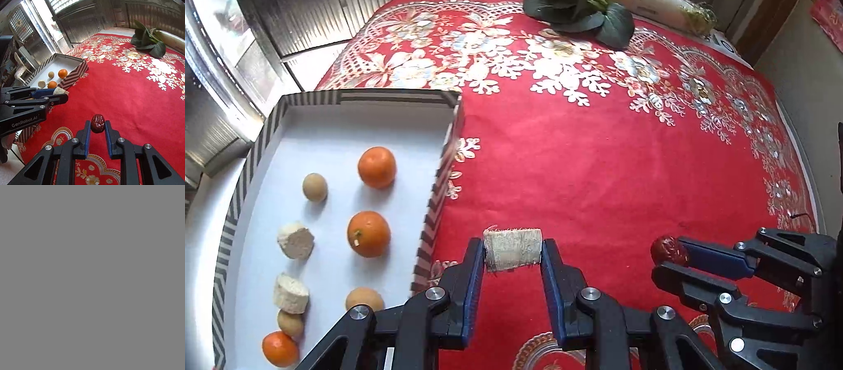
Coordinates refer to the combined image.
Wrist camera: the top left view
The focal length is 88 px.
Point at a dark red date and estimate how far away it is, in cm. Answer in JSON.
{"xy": [97, 123], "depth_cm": 11.5}
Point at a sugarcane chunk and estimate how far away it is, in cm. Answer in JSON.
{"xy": [60, 90], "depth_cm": 15.3}
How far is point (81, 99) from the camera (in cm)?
21.3
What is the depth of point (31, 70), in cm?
228.1
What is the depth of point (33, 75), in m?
0.31
